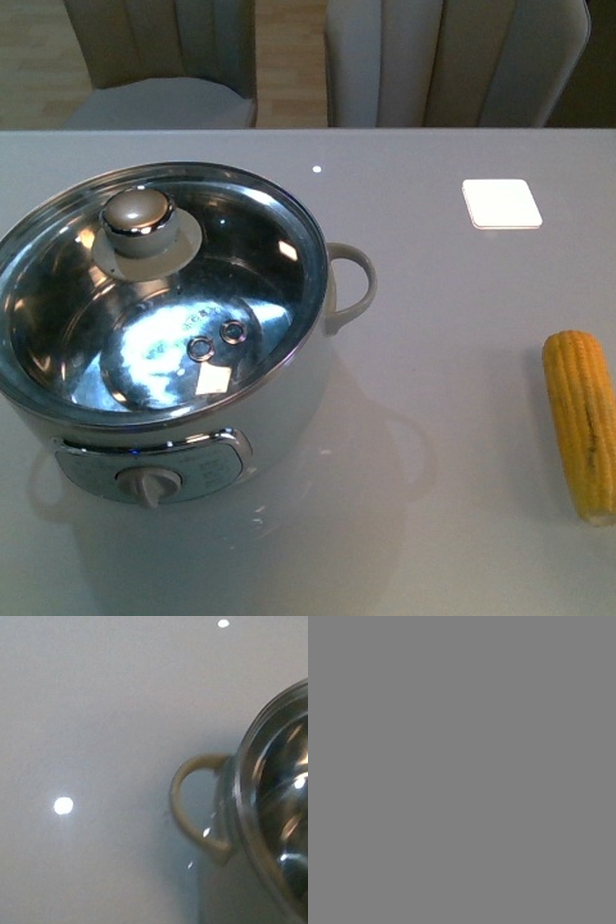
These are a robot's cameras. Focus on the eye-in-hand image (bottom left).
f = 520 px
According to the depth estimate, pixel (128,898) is 41.5 centimetres from the camera.
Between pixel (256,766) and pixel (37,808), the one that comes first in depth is pixel (256,766).
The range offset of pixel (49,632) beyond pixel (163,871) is 18.3 centimetres.
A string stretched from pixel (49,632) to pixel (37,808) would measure 24.9 centimetres.
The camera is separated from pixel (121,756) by 50.6 centimetres.
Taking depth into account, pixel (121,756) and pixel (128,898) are 14.8 centimetres apart.
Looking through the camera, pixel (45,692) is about 55.3 centimetres away.
